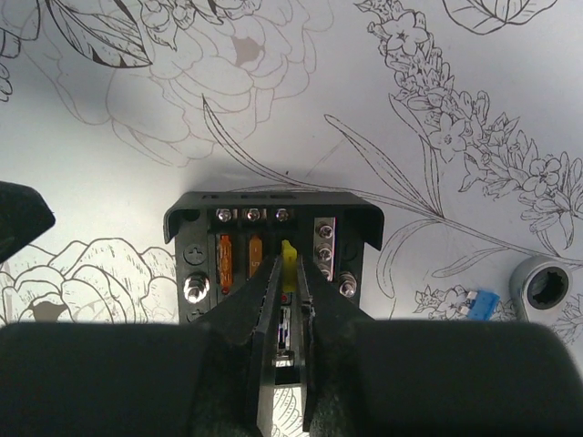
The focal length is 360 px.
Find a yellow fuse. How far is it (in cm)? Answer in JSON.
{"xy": [288, 250], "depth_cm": 14.3}
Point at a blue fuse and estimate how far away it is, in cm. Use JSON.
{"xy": [480, 305], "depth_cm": 20.4}
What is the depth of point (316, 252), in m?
0.16
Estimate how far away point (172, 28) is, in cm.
14.9
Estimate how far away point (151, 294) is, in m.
0.18
